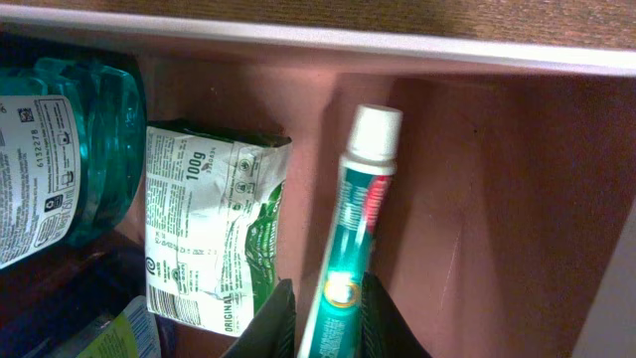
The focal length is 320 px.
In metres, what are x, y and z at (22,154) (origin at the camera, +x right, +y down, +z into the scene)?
(-0.089, -0.007, 0.097)

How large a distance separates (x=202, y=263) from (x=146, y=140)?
5.3 cm

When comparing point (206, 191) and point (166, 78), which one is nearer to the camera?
point (206, 191)

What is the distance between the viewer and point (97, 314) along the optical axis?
5.56 inches

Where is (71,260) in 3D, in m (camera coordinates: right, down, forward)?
(-0.126, 0.042, 0.164)

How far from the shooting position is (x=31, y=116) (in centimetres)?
9.9

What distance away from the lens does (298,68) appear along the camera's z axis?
5.29 inches

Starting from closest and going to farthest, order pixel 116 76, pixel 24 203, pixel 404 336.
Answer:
pixel 404 336 → pixel 24 203 → pixel 116 76

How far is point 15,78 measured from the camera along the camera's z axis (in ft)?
0.32

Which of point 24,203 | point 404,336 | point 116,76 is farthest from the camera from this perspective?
point 116,76

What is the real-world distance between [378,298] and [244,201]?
0.07 metres

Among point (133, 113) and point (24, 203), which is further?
point (133, 113)

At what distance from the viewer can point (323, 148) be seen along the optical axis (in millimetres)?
144

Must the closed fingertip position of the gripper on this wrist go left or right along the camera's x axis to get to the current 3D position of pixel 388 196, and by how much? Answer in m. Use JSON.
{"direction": "right", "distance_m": 0.033}

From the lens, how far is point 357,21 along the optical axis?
12.9 cm

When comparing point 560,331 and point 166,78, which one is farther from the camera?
point 166,78

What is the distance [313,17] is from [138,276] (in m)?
0.15

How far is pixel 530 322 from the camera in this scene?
8.2cm

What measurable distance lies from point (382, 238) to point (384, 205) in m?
0.02

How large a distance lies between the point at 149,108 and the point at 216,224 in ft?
0.22

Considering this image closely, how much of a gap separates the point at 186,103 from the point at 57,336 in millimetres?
108

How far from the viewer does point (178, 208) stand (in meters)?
0.13

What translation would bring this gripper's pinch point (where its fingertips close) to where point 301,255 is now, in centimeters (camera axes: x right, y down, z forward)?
(-0.6, 0.3, 6.4)

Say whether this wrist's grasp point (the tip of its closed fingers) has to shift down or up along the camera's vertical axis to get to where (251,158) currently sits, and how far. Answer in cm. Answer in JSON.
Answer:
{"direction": "up", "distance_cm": 4.2}

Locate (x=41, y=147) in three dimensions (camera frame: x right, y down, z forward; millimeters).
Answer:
(-88, -10, 102)

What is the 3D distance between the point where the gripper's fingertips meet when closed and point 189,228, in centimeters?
6.1

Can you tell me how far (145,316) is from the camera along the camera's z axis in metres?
0.16
